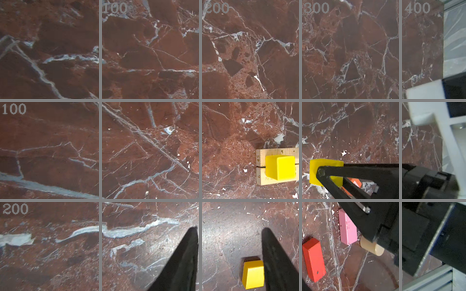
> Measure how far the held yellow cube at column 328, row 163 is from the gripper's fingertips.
0.18 m
